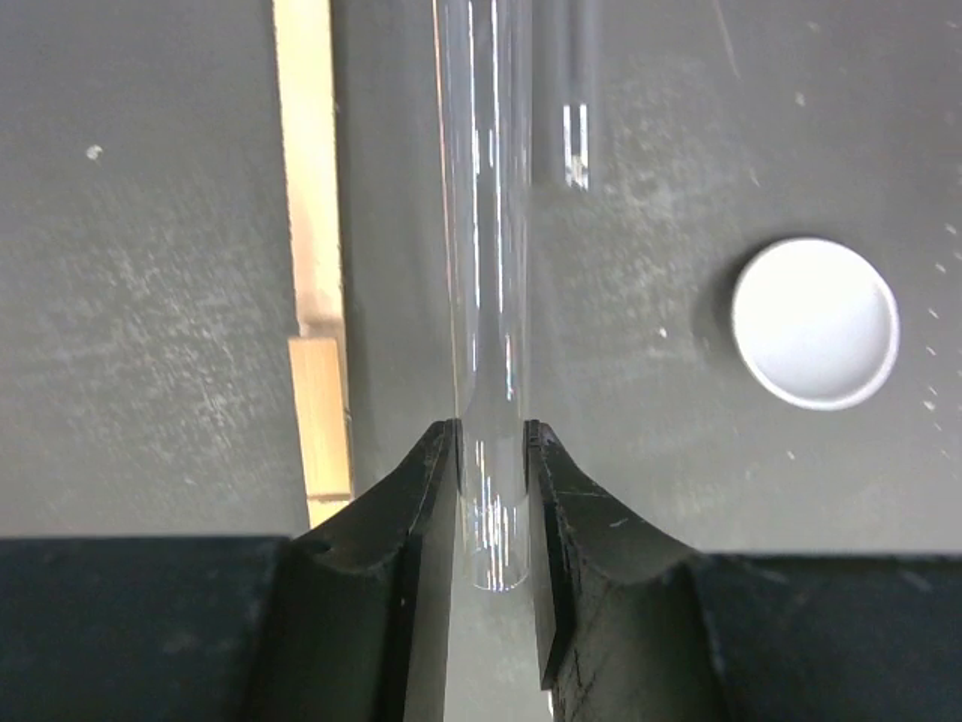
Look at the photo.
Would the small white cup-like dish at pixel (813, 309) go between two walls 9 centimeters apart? yes
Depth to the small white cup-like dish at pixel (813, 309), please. The depth is 186 millimeters.
